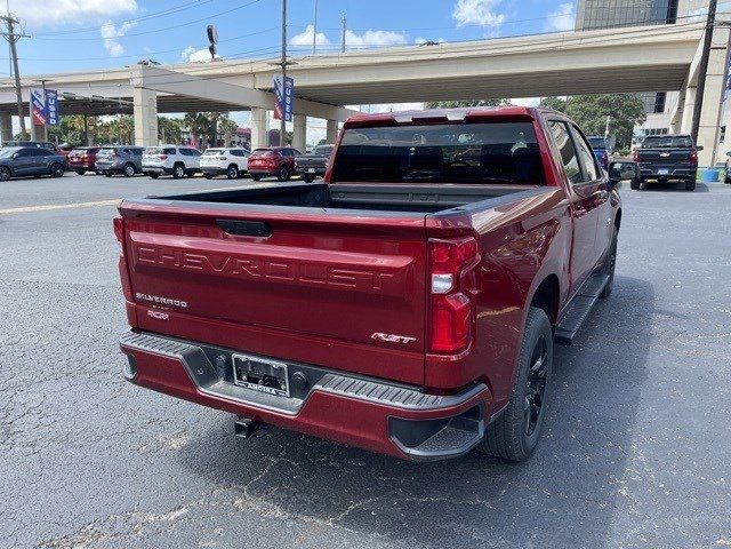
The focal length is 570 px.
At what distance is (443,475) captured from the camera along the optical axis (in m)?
3.06

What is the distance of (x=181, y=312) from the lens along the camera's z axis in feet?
9.56

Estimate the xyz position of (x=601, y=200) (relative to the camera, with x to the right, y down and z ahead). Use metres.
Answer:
(2.02, -0.63, 4.89)

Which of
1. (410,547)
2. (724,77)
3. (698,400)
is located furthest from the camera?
(724,77)

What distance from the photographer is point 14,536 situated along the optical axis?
2584mm

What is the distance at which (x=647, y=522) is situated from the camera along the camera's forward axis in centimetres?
268

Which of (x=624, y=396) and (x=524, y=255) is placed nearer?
(x=524, y=255)

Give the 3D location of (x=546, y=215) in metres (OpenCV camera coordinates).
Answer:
(1.01, -0.33, 3.18)

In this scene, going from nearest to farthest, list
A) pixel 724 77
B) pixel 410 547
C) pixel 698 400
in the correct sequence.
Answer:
1. pixel 410 547
2. pixel 698 400
3. pixel 724 77

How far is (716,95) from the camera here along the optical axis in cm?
3125

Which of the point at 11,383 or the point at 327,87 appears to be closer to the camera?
the point at 11,383

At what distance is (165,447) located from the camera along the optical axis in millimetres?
3342

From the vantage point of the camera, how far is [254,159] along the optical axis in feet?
89.1

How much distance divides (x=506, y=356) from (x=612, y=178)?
3505mm

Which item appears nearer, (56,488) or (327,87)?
(56,488)

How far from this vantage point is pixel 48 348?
4.86 metres

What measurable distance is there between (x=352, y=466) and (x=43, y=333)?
3.55 m

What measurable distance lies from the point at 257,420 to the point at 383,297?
96cm

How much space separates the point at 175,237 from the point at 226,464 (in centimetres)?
130

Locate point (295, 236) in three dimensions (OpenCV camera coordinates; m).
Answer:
(-0.30, -0.16, 2.44)

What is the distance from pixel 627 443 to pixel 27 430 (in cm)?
364

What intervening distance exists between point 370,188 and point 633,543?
2989mm

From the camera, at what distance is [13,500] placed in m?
2.85
